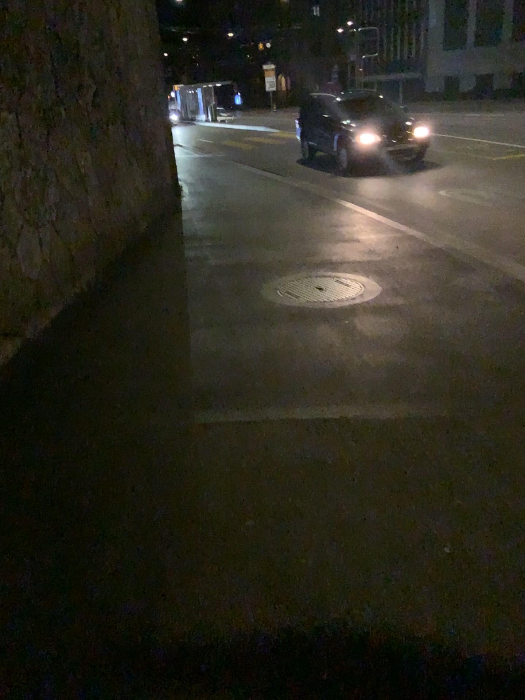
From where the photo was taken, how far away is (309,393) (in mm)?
3146

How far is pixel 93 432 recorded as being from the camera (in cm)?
285

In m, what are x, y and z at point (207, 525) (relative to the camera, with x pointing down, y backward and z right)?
(0.68, -2.17, -0.20)

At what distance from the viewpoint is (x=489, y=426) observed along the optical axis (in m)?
2.73

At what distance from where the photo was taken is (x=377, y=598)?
1810 mm

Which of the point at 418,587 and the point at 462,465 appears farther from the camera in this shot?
the point at 462,465

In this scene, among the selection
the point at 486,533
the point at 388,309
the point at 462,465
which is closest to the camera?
the point at 486,533

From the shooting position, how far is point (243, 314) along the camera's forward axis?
434cm

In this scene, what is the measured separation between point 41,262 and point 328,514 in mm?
3084

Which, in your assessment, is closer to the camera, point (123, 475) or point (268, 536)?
point (268, 536)

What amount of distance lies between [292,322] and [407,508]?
2.08 meters

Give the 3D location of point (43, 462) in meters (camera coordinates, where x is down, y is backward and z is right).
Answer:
(0.54, -2.62, -0.98)

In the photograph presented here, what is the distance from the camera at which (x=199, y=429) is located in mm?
2852

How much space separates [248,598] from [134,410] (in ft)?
4.75

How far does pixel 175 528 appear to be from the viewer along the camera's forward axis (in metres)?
2.17

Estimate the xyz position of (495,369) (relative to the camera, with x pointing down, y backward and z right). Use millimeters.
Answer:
(151, -3287, 1319)

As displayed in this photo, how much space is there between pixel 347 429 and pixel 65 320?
2.62 m

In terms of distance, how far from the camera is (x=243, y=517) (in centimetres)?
221

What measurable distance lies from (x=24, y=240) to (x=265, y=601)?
3.17 meters

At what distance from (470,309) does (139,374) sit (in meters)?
2.39

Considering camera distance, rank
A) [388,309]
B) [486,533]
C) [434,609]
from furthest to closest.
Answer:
[388,309]
[486,533]
[434,609]

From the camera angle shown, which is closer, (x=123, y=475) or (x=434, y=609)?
(x=434, y=609)

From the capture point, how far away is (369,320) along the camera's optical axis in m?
4.10
